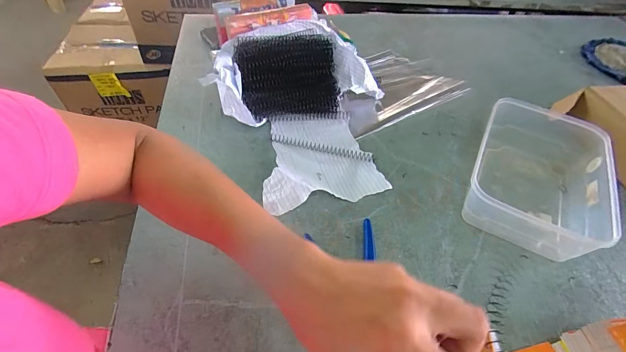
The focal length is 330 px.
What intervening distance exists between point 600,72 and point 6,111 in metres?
1.055

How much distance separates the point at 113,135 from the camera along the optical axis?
265 mm

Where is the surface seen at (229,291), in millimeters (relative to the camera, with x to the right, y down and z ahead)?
(-90, 125, 354)

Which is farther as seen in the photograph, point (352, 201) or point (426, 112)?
point (426, 112)

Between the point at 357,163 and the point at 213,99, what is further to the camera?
the point at 213,99

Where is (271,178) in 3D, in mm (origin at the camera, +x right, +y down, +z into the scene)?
(-55, 3, 433)

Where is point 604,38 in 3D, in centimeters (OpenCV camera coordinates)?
(81.7, -38.6, 91.6)

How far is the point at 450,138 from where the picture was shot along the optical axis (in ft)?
1.832

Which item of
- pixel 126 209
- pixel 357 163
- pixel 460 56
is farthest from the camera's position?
pixel 126 209

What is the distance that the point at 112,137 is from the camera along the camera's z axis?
0.864 feet

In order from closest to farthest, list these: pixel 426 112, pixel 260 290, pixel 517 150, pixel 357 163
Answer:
pixel 260 290, pixel 357 163, pixel 517 150, pixel 426 112

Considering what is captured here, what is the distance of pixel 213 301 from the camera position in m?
0.347

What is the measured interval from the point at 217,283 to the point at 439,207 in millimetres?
302

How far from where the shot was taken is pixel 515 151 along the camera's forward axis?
53.8cm

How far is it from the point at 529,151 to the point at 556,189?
0.263 ft

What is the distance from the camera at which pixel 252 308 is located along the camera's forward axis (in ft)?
1.125

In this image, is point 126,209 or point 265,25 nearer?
point 265,25

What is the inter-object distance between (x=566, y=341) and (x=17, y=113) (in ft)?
1.615

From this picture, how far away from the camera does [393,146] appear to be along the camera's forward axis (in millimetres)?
529

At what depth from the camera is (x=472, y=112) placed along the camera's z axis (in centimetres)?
61.2

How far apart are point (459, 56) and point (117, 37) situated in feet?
4.560

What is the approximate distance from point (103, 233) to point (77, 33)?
87.7 cm

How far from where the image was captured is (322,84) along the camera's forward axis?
57.5cm
